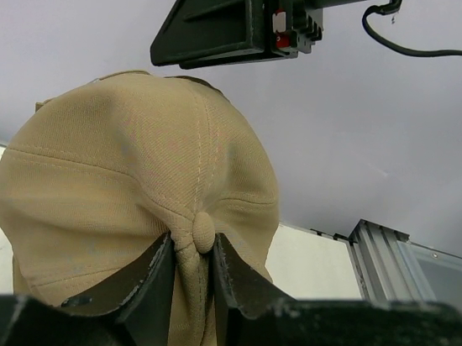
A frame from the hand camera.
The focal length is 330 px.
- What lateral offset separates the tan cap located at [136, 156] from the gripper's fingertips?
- 2.6 cm left
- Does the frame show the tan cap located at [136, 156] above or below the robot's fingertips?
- above
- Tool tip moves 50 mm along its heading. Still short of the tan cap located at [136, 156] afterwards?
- no
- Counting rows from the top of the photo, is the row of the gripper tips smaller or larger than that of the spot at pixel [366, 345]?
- smaller
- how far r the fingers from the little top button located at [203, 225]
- 0.9 cm
